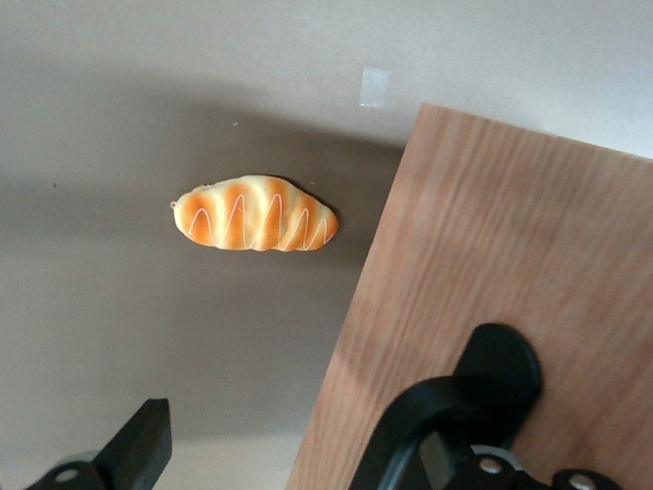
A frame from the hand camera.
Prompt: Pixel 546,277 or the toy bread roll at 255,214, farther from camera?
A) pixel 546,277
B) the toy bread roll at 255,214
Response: B

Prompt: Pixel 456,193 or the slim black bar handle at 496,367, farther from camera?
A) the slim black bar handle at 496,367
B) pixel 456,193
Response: B

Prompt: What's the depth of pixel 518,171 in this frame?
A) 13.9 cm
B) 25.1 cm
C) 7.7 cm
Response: A

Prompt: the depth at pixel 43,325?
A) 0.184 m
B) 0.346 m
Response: B

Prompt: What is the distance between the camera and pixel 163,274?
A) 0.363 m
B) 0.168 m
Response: A

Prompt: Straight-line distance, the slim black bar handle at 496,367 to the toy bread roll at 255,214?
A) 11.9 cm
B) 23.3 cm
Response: B

